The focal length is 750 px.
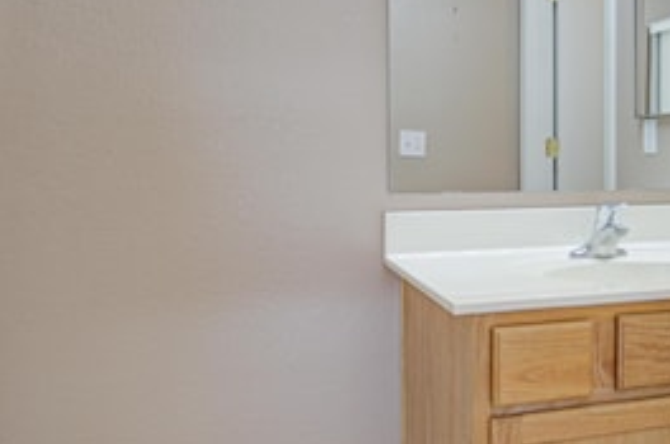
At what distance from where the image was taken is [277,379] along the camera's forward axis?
1751 millimetres

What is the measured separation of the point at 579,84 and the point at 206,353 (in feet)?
3.53

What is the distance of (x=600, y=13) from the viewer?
177cm

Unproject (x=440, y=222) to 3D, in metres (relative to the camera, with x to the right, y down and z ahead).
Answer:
(0.25, 0.00, 1.75)

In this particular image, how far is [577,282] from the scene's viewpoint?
1454 mm

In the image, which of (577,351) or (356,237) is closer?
(577,351)

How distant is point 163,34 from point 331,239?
1.87ft

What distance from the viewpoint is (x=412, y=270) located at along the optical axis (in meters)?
1.60

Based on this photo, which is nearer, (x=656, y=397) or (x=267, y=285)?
(x=656, y=397)

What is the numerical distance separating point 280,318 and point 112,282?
1.15ft

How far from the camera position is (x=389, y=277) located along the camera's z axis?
176cm

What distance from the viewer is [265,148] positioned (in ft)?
5.57

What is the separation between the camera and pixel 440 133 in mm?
1748

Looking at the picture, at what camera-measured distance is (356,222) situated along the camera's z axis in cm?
174

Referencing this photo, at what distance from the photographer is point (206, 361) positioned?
1.73m

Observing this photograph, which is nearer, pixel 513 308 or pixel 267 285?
pixel 513 308

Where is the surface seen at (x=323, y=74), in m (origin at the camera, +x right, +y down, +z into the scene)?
(-0.02, -0.34, 1.70)

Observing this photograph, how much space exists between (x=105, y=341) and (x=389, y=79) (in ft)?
2.66

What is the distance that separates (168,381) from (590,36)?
4.14ft

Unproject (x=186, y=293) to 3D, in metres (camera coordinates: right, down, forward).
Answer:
(-0.30, 0.14, 1.71)

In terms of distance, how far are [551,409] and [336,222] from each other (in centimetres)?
67
